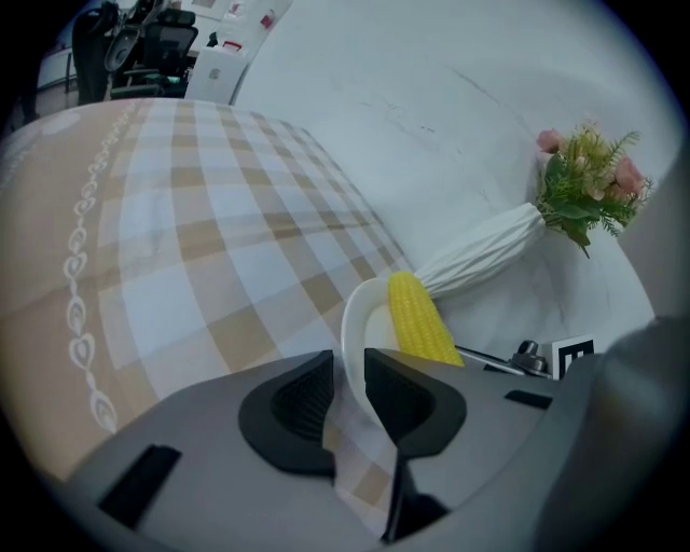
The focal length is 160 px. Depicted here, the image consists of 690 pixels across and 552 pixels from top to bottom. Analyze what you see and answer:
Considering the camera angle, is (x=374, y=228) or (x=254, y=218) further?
(x=374, y=228)

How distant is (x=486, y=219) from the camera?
0.205m

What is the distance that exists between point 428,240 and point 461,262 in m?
0.086

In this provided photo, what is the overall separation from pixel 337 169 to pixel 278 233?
0.858ft

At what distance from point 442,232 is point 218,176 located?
0.324m

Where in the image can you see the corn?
[417,319]

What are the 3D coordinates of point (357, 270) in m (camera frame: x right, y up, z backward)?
(0.012, 0.003, -0.184)

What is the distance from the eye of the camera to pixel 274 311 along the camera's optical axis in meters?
0.104

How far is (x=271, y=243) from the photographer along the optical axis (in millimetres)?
129

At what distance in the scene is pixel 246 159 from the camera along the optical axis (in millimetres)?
158

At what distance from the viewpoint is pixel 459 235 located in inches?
9.27

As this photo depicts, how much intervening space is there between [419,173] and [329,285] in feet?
0.860

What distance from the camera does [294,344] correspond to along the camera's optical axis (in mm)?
101

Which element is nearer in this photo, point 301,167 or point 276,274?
point 276,274

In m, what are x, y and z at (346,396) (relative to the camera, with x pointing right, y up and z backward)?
(0.000, -0.099, -0.112)

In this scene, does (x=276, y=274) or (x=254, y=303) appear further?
(x=276, y=274)

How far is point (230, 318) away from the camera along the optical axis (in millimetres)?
84

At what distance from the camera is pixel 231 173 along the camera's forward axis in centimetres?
13.4
